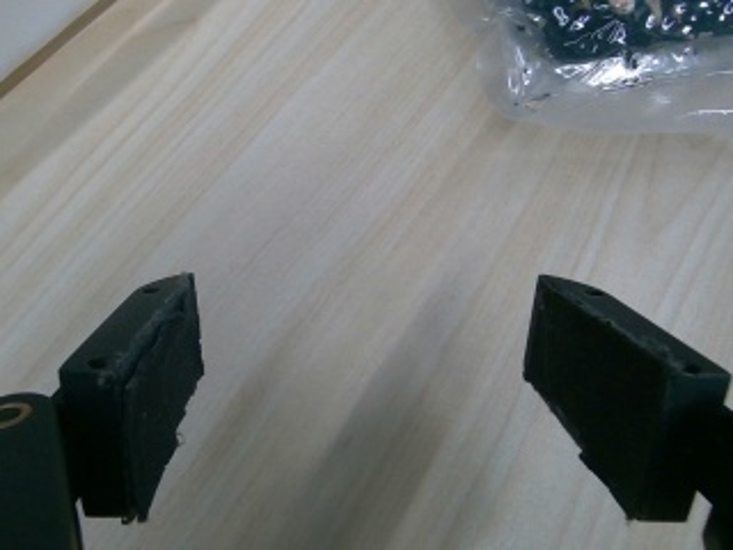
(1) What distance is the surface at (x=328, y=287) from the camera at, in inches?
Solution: 5.5in
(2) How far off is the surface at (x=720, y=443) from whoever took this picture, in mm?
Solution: 71mm
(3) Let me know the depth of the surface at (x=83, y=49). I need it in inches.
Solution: 6.3in
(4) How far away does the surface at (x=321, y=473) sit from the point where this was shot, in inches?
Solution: 4.8in
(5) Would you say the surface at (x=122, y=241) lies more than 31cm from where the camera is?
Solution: no
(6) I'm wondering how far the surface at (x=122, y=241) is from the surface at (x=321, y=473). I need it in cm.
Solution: 8.5cm
